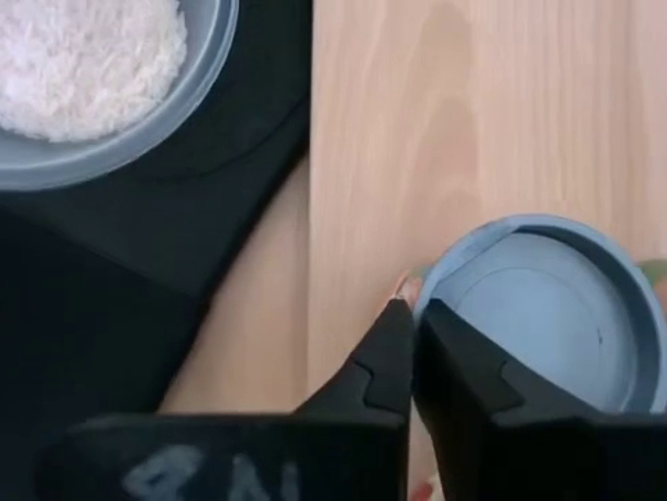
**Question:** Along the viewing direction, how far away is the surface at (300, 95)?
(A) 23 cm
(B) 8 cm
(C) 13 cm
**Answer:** A

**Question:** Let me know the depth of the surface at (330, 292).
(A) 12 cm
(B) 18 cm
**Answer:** B

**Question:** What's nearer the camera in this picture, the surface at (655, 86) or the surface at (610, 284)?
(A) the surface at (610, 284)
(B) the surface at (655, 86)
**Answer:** A

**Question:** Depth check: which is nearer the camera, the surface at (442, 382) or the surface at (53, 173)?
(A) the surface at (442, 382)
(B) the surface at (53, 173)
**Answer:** A

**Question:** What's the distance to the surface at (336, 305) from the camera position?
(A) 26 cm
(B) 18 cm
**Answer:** B

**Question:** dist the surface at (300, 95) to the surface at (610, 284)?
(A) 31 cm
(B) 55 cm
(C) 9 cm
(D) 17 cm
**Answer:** D

